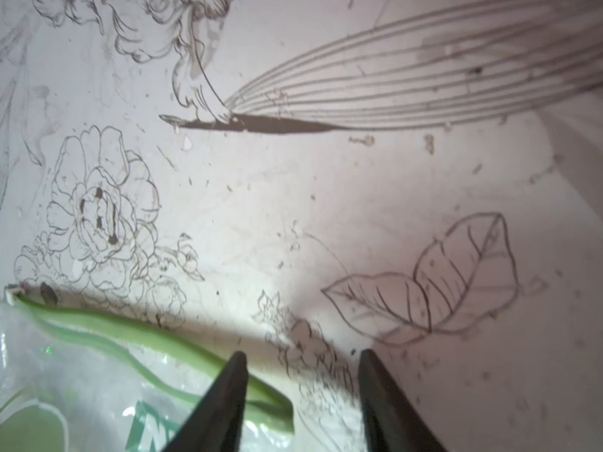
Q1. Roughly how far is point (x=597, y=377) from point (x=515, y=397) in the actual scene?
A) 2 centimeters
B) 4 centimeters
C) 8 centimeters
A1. A)

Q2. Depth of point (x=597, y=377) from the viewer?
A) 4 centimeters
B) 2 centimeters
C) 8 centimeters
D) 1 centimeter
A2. C)

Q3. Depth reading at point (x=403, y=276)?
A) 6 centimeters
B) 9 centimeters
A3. B)

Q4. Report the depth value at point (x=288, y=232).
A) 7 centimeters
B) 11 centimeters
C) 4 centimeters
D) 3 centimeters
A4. B)

